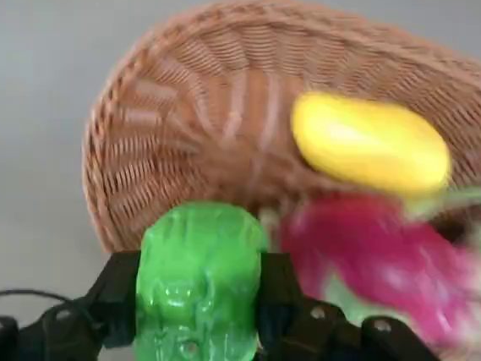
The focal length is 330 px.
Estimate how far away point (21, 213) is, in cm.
30.9
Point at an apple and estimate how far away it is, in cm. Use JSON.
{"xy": [198, 251], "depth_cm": 11.7}
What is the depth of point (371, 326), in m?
0.089
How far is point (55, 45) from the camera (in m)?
0.288
